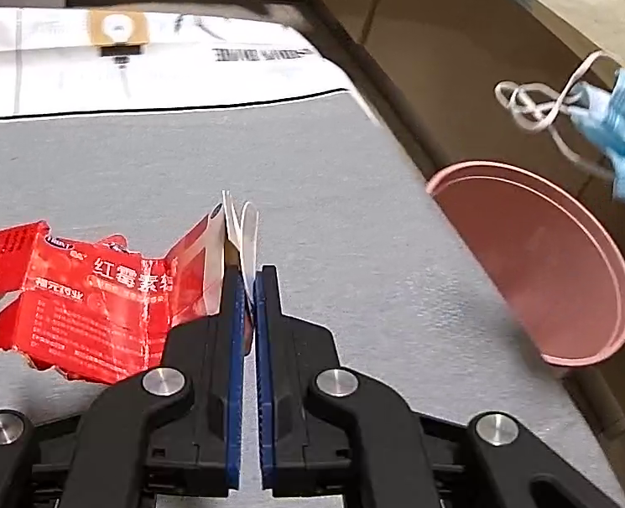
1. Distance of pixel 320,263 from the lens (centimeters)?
34.0 cm or so.
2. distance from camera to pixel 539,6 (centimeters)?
Its depth is about 53.1 cm.
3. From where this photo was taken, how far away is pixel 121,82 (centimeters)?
It's about 40.9 cm away.
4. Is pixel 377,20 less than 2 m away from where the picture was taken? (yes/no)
yes
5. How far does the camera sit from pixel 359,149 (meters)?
Estimated at 0.417 m.
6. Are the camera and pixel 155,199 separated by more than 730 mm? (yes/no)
no
